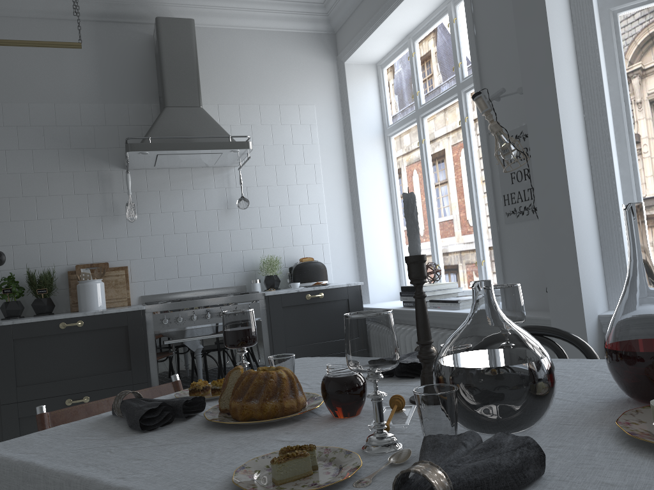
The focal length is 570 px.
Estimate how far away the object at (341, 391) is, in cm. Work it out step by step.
Opposite edges: (343, 364), (343, 418)
Actual size ≈ 10.7 cm
Size in pixels = 418 - 364 = 54 px
Distance from the camera = focal length × actual size / size in pixels = 570 × 10.7 / 54 = 112.9 cm
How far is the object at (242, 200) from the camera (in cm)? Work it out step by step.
Opposite edges: (241, 169), (238, 208)
Actual size ≈ 30.5 cm
Size in pixels = √((241 - 238)² + (208 - 169)²) = 39 px
Distance from the camera = focal length × actual size / size in pixels = 570 × 30.5 / 39 = 445.8 cm
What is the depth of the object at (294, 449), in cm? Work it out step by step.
Opposite edges: (279, 455), (316, 455)
Actual size ≈ 5.4 cm
Size in pixels = 316 - 279 = 37 px
Distance from the camera = focal length × actual size / size in pixels = 570 × 5.4 / 37 = 83.2 cm
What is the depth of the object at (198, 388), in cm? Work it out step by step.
Opposite edges: (188, 388), (210, 388)
Actual size ≈ 5.6 cm
Size in pixels = 210 - 188 = 22 px
Distance from the camera = focal length × actual size / size in pixels = 570 × 5.6 / 22 = 145.1 cm
